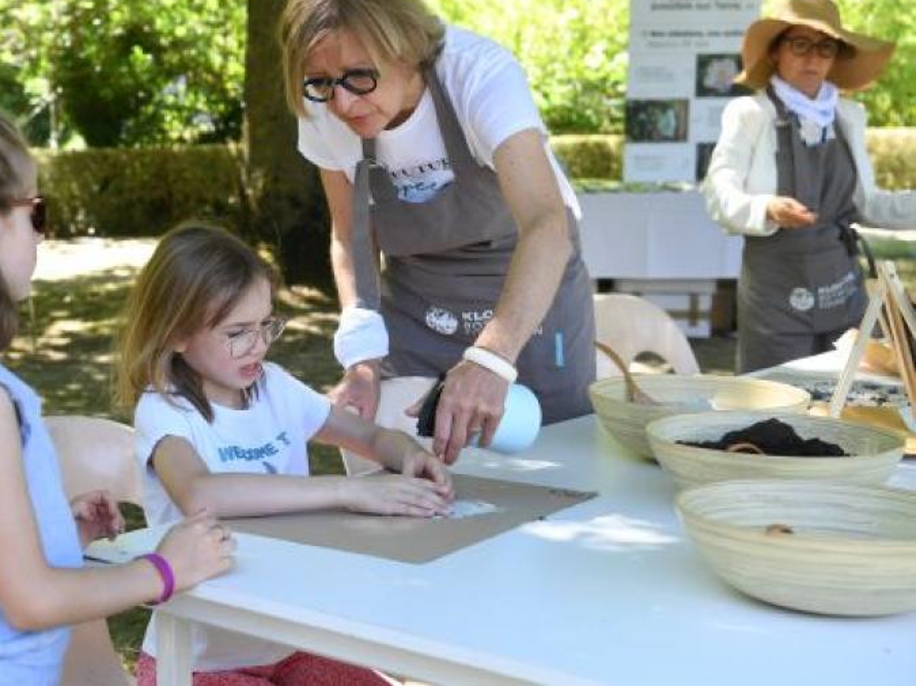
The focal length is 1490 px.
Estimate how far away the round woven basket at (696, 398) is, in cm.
240.0
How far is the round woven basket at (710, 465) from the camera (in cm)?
188.9
